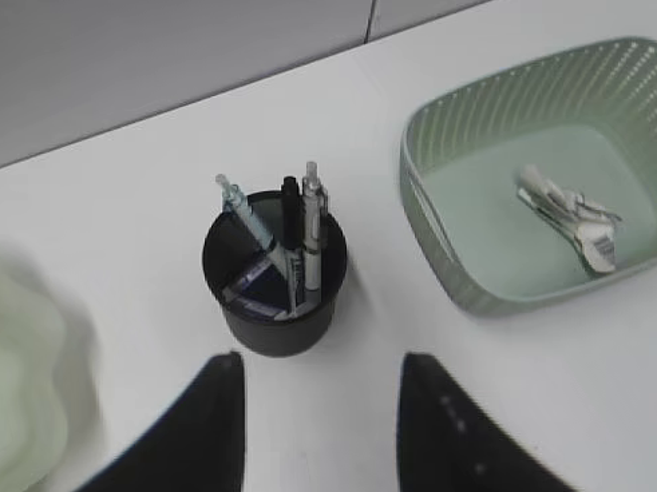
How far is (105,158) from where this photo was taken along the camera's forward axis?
497 mm

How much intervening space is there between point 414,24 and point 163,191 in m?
0.255

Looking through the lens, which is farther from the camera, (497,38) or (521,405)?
(497,38)

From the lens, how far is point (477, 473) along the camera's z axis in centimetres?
8.1

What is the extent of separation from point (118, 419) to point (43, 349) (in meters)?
0.069

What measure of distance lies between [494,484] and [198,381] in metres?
0.049

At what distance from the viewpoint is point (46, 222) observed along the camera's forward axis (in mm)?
478

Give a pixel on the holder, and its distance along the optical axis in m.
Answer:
(276, 328), 0.370 m

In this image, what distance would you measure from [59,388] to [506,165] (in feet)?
1.167

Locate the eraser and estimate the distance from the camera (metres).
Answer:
(260, 289), 0.391 metres

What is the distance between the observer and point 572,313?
0.479 m

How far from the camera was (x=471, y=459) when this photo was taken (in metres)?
0.084

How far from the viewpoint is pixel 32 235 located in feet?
1.554

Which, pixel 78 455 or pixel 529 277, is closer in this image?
pixel 78 455

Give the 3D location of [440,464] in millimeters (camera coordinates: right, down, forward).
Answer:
(15, 29, 89)

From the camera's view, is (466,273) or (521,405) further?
(521,405)

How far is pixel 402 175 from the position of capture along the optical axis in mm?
445

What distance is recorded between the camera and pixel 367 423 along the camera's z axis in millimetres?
444

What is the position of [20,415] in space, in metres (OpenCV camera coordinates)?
(-0.200, 0.110, 0.428)

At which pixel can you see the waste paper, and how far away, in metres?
(568, 209), 0.481 metres
